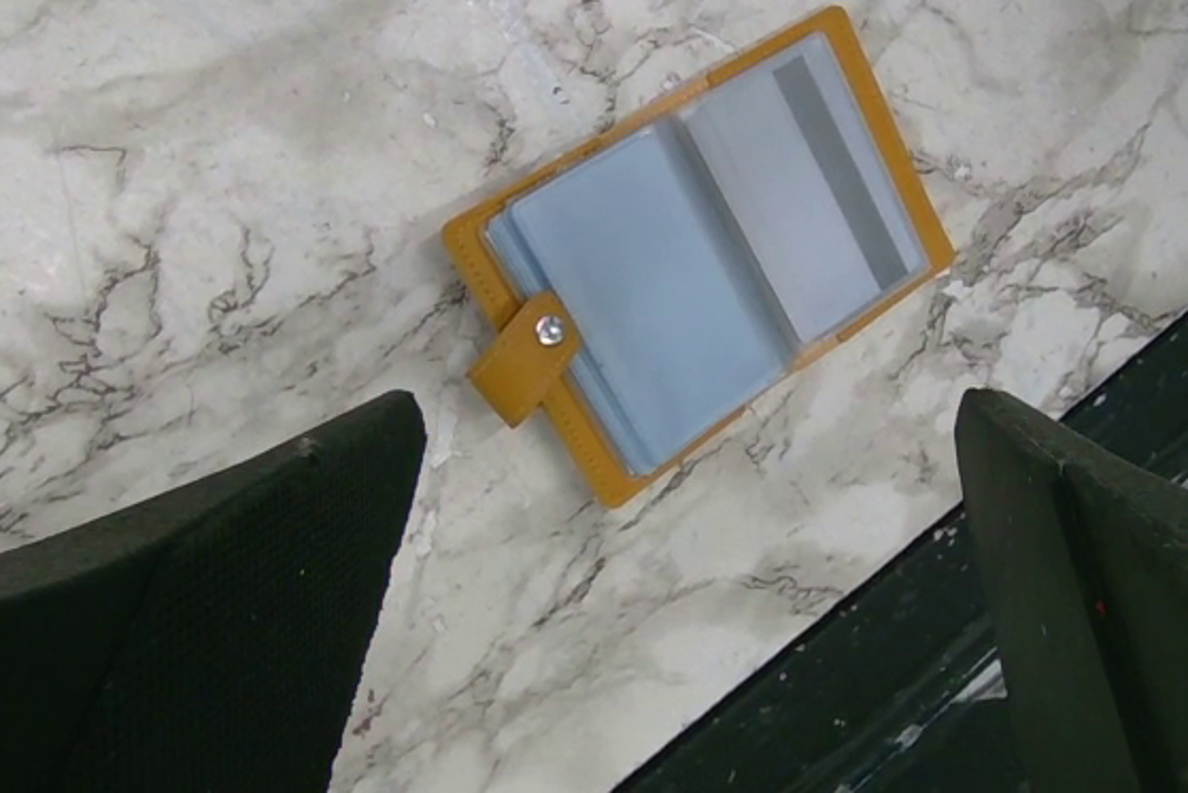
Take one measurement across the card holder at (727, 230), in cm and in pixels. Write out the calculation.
Physical size ≈ 9.7 cm
Edges: (619, 128), (768, 385)
Apparent size = √((768 − 619)² + (385 − 128)²) = 297 px
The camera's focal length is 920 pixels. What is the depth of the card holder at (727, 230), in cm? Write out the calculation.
Distance from the camera = focal length × physical size ÷ apparent size = 920 × 9.7 ÷ 297 = 30.0 cm
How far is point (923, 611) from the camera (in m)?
0.358
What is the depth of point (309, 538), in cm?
10.9
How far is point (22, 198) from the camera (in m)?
0.235
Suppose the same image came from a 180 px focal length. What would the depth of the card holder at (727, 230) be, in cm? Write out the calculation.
Distance from the camera = focal length × physical size ÷ apparent size = 180 × 9.7 ÷ 297 = 5.9 cm
